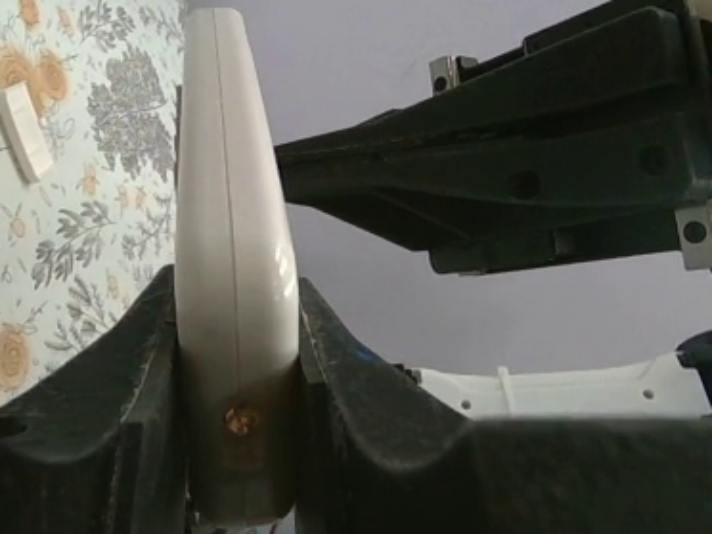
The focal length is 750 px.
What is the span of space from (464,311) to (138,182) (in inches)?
17.27

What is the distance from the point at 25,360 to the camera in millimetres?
336

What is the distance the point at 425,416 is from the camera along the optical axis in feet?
0.27

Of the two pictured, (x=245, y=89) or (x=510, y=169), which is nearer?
(x=245, y=89)

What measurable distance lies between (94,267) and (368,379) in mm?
360

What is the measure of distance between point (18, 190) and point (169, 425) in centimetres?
31.9

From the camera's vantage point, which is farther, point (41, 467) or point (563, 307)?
point (563, 307)

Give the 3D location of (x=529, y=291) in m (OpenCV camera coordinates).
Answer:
(0.180, 0.024, 0.830)

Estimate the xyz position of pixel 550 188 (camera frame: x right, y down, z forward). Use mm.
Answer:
(52, -22, 212)

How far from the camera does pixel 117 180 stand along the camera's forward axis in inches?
18.60

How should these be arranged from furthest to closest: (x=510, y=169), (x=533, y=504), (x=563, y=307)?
1. (x=563, y=307)
2. (x=510, y=169)
3. (x=533, y=504)

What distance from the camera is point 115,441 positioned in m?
0.07

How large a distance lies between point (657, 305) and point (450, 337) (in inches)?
8.28

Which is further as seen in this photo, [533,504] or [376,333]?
[376,333]

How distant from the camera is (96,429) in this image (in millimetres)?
71

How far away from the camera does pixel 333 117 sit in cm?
77.9

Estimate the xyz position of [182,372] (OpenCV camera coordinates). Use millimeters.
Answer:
(-23, 14, 99)

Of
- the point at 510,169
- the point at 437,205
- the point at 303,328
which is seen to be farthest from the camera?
the point at 437,205

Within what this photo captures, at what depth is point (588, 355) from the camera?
0.84 m

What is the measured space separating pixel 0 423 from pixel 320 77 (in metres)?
0.73

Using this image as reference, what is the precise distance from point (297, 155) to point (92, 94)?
0.956ft

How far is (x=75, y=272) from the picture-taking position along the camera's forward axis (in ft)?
1.30

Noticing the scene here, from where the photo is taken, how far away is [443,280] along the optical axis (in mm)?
831
